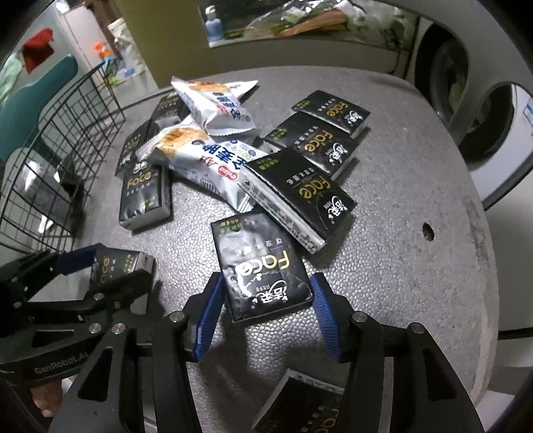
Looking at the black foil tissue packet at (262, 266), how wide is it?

around 46mm

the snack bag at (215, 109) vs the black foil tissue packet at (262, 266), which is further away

the snack bag

